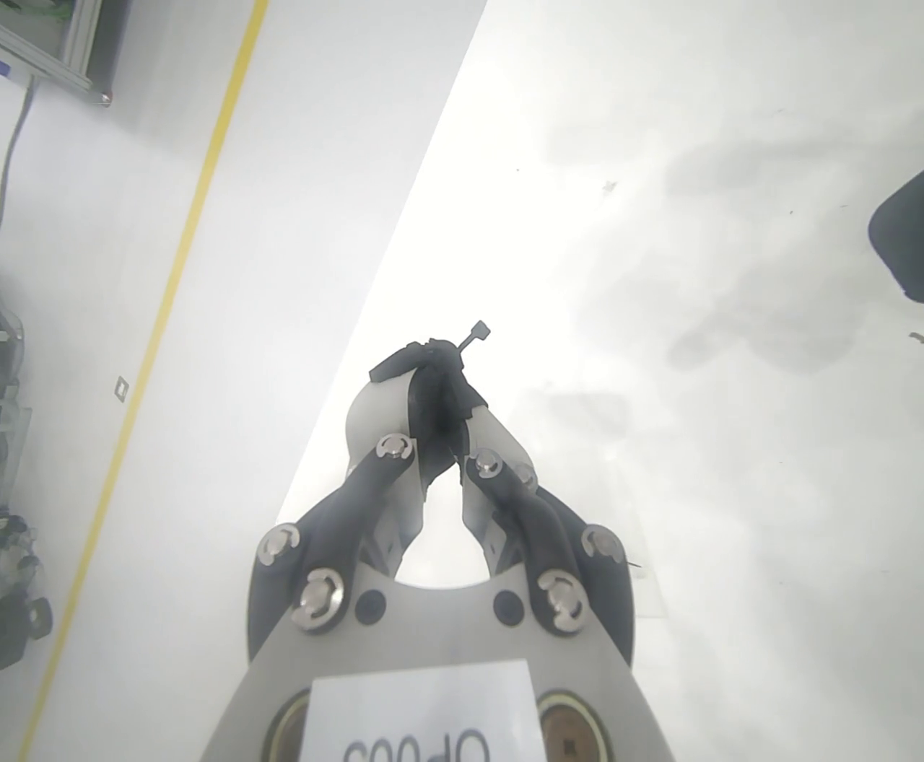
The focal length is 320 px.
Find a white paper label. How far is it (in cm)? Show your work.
Position in the image: (470, 713)
Edges: (308, 711), (536, 711)
Span in the image = 536 - 308 = 228 px
Physical span ≈ 3.5 cm
Distance from the camera = focal length * physical span / span in the image = 320 * 3.5 / 228 = 4.9 cm
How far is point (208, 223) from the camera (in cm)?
162.6
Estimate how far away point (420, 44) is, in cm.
117.2
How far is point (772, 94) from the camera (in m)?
0.219
